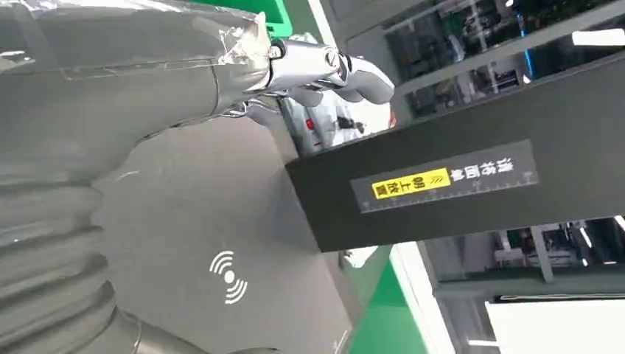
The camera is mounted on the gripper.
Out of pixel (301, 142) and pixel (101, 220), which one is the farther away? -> pixel (301, 142)
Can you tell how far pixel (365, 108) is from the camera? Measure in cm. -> 53.1 centimetres
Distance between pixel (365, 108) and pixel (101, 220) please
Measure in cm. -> 41.4 centimetres
